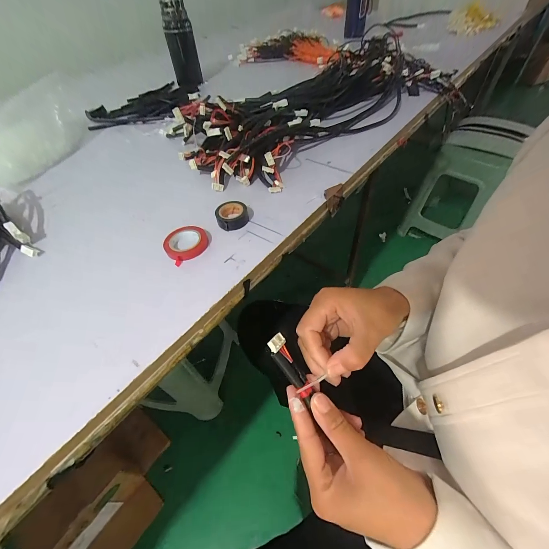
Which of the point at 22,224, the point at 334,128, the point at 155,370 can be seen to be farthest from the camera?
the point at 334,128

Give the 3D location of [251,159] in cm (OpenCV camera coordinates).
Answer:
(-4.1, -20.1, 45.8)

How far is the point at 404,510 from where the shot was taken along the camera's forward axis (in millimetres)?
172

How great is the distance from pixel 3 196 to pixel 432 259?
28.96 inches

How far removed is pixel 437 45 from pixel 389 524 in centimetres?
127.7

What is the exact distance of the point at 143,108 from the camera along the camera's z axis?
0.697 m

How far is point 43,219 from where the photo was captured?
1.443 feet

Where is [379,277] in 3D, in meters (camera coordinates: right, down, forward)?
(0.571, 0.014, 1.424)

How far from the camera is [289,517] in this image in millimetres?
830

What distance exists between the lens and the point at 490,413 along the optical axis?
0.625 ft

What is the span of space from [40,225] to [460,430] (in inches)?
23.96

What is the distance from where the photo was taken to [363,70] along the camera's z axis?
0.626 m

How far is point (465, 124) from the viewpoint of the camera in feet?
3.695

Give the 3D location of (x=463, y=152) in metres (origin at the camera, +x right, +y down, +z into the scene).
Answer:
(0.757, -0.491, 1.056)

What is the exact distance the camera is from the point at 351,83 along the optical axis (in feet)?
1.977

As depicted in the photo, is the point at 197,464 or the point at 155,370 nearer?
the point at 155,370

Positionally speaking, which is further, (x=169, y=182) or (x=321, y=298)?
(x=169, y=182)

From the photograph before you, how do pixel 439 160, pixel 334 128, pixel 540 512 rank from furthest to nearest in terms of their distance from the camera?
pixel 439 160, pixel 334 128, pixel 540 512

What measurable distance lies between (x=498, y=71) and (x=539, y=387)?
5.867 feet

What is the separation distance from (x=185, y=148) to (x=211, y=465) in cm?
96.7

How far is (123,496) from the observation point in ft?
2.605

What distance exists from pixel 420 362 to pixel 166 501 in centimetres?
91.1
